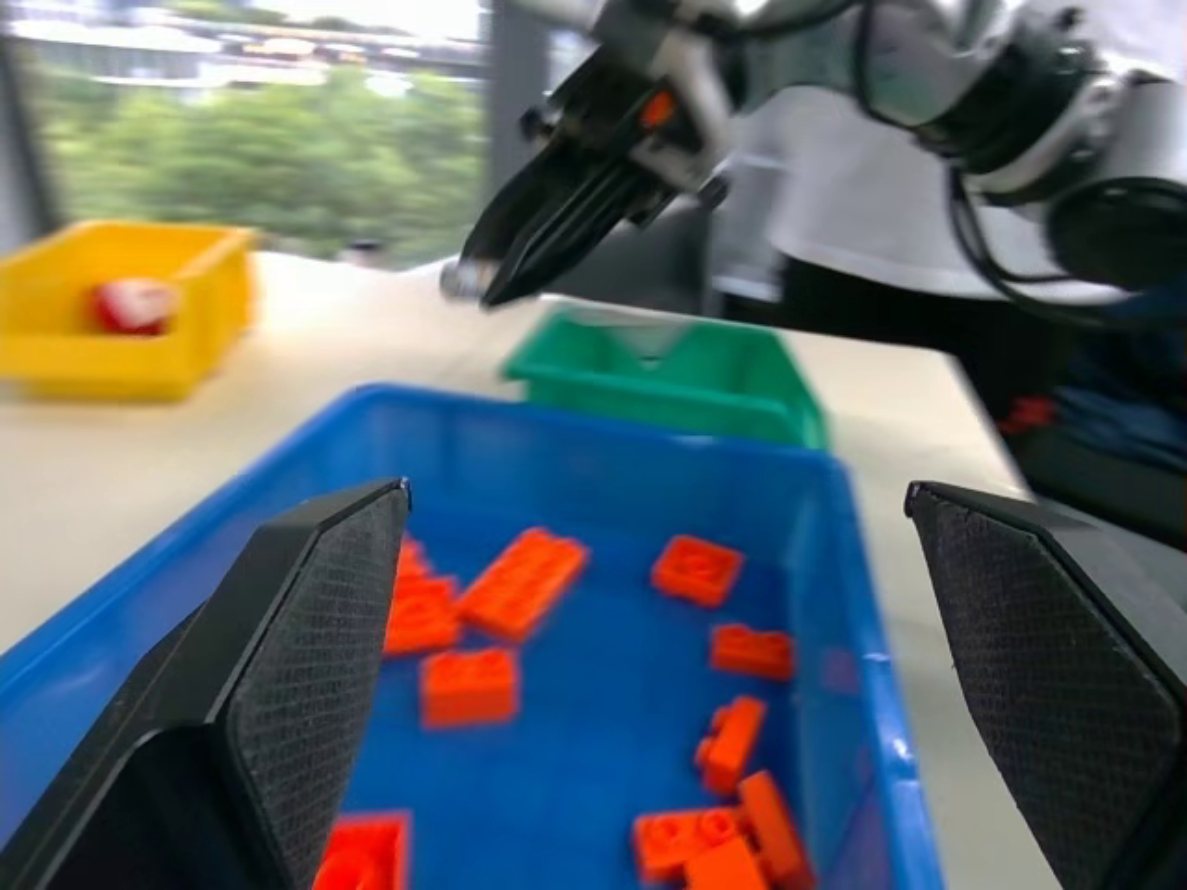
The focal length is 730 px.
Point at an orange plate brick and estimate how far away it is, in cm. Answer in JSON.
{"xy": [694, 570], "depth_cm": 32.7}
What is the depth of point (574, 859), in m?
0.213
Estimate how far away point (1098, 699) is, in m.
0.064
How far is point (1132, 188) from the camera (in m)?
0.283
